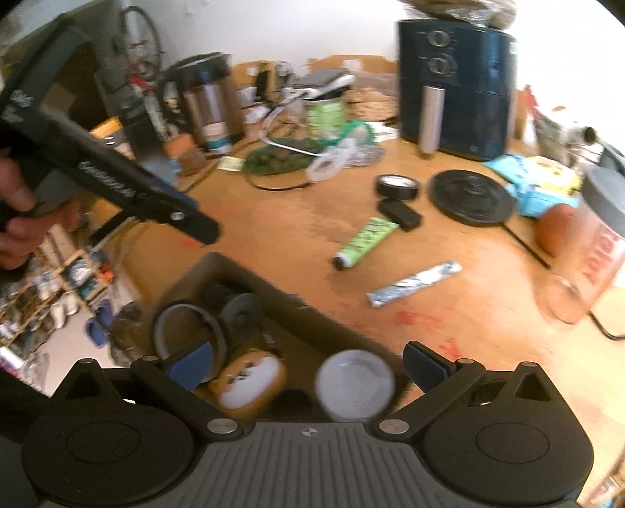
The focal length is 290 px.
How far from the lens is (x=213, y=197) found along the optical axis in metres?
0.524

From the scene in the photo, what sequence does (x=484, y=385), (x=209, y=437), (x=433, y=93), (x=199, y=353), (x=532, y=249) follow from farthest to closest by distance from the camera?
(x=433, y=93), (x=532, y=249), (x=199, y=353), (x=484, y=385), (x=209, y=437)

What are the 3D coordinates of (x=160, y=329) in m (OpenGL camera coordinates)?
(-0.144, -0.060, -0.255)

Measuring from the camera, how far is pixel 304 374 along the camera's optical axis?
0.865 ft

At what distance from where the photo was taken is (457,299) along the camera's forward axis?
300 mm

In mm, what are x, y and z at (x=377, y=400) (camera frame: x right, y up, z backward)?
(49, -92, -183)

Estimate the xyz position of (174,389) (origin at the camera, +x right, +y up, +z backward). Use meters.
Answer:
(-0.036, -0.033, -0.068)

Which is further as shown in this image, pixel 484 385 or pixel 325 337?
pixel 325 337

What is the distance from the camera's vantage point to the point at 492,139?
1.479 feet

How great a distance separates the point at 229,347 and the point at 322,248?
0.183 meters

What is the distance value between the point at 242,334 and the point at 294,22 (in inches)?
52.63

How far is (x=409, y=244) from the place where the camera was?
1.191 feet

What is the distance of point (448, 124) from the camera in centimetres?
48.0

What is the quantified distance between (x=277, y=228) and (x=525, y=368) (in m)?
0.383

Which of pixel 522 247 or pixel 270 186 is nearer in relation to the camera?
pixel 522 247

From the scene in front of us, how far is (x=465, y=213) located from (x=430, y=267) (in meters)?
0.123

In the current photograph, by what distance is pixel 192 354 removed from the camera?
4.00 inches

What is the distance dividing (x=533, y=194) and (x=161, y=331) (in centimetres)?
56.7

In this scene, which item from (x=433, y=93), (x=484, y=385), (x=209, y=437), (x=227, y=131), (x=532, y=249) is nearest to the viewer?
(x=209, y=437)

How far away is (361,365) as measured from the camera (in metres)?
0.204

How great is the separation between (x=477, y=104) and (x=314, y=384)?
0.548 m

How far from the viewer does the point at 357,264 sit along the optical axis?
0.355 metres

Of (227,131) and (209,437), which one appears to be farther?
(227,131)
